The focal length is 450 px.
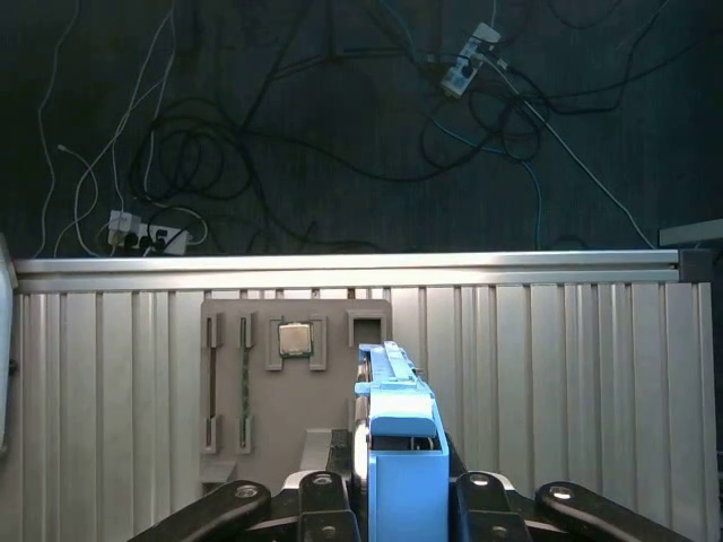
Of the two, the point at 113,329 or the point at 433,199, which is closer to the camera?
the point at 113,329

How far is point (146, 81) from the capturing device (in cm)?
134.6

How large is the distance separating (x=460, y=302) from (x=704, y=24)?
1.535 m

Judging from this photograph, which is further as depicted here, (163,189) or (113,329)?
(163,189)

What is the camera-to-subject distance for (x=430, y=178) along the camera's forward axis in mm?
1360

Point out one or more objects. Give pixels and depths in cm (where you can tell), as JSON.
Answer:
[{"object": "processor", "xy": [295, 338], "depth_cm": 47.5}, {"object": "ribbed metal table", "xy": [565, 384], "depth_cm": 50.2}, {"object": "grey fixture plate", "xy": [296, 452]}, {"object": "blue carrier", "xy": [401, 446], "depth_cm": 12.1}]

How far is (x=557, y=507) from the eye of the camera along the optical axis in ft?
0.334

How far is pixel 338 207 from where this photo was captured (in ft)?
4.429

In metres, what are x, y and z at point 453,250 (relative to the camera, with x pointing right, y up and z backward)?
(0.279, 0.081, -1.357)

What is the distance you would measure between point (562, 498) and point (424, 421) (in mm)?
36

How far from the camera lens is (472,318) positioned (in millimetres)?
503

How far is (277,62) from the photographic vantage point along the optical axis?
4.422ft

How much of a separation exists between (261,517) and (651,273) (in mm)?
543

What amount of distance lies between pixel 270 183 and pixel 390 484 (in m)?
1.307

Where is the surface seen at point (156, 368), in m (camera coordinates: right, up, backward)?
(-0.225, -0.101, -0.489)

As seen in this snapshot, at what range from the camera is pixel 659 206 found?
4.480 feet

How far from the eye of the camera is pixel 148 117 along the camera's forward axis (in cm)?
134.5
